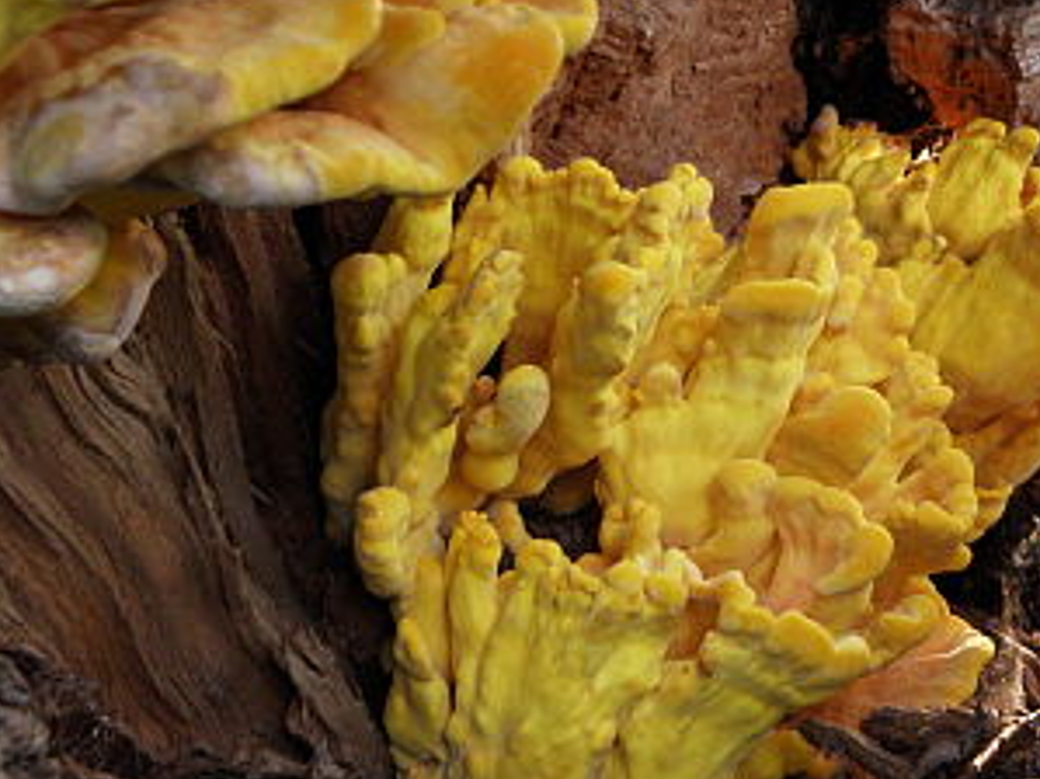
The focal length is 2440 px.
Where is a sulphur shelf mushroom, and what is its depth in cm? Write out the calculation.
Pixel: (700, 478)
Opposite edges: (394, 756), (1034, 172)
Span in the image = sqrt((1034 - 394)^2 + (756 - 172)^2) = 866 px
Real span ≈ 32.5 cm
Depth = focal length * real span / span in the image = 2440 * 32.5 / 866 = 91.6 cm
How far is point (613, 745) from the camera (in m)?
0.90
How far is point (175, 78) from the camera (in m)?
0.69
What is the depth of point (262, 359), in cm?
90.8
